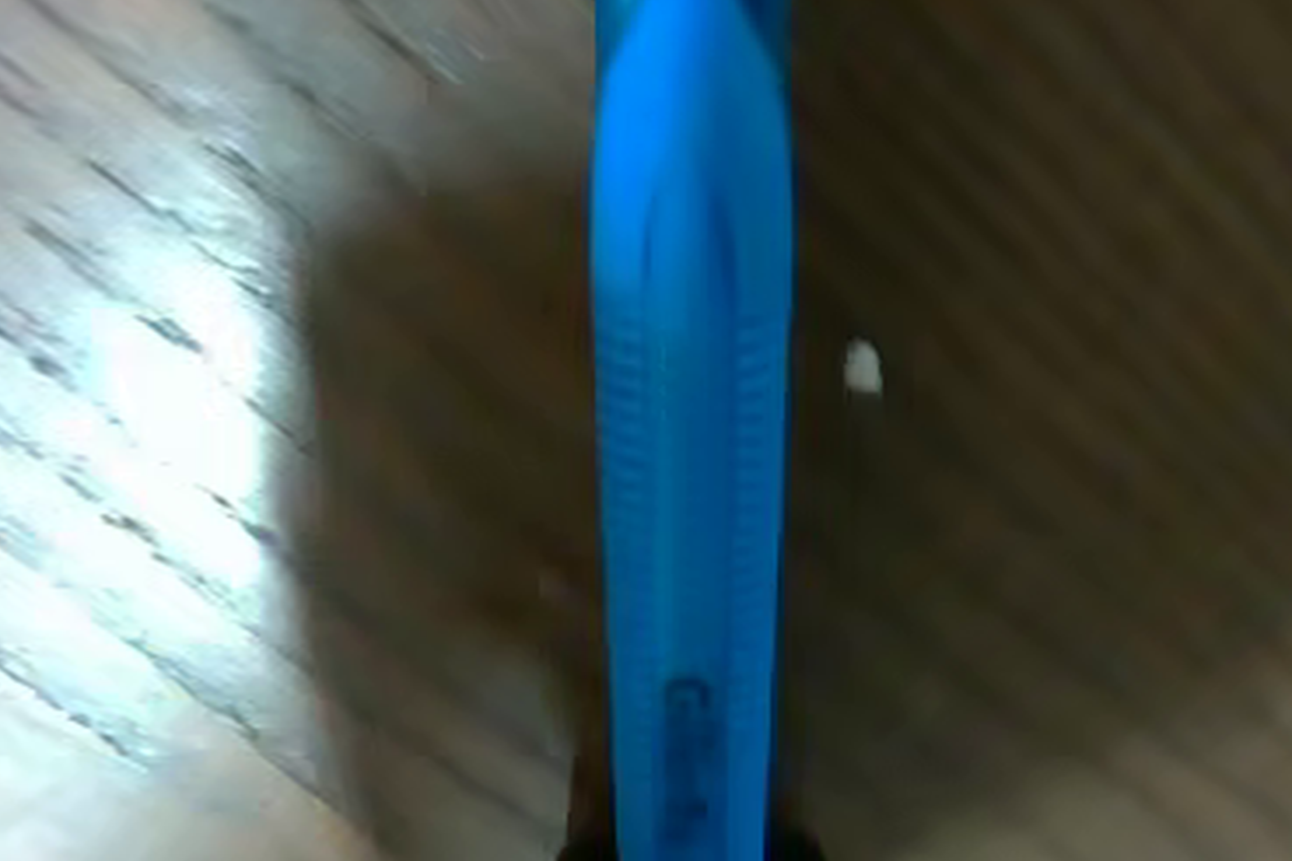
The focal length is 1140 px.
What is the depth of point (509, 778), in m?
0.091
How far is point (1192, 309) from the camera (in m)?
0.077
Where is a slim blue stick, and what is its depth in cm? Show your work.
Location: (688, 386)
Endpoints: (600, 490), (782, 490)
Size in pixels = 782 − 600 = 182 px
True size ≈ 1.1 cm
Distance from the camera = focal length × true size / size in pixels = 1140 × 1.1 / 182 = 6.9 cm
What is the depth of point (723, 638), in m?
0.073
